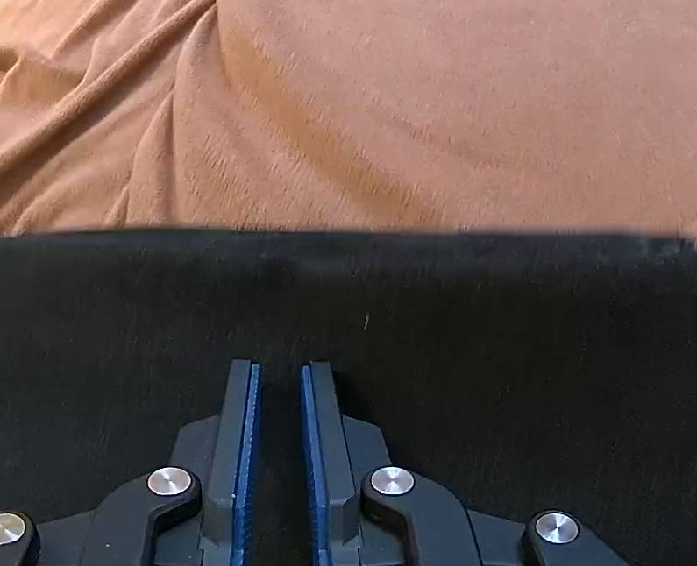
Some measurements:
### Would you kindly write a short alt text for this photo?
An open robotic gripper with blue-lined fingers over a black surface, with soft peach-orange fabric beyond it.

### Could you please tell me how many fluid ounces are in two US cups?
There are 16 US fluid ounces in two US cups.

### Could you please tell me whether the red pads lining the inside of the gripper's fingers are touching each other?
The pads lining the gripper's fingers are actually blue rather than red, and they are not touching each other.

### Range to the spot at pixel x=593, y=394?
0.119 meters

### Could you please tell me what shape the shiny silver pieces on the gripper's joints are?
The shiny silver pieces on the gripper's joints are round.

